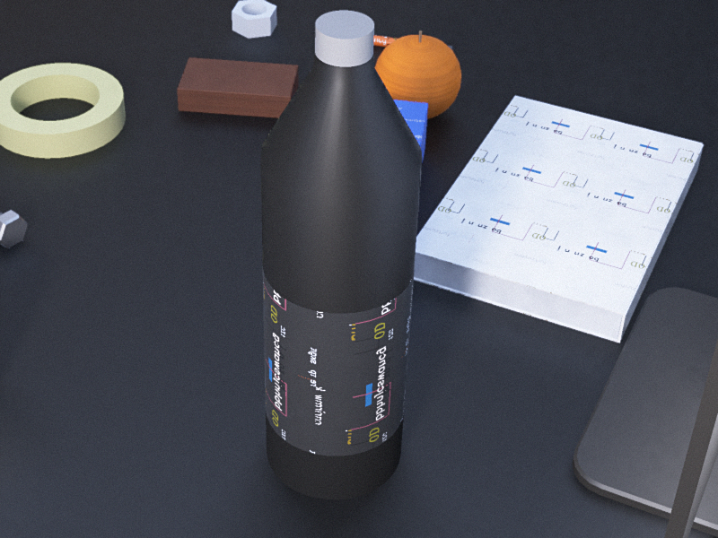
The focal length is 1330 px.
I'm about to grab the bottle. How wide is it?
8.6 centimetres
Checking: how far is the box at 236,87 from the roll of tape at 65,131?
15.7 centimetres
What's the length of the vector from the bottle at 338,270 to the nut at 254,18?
61.4 centimetres
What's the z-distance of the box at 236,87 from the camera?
117.1 centimetres
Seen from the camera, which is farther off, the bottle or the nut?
the nut
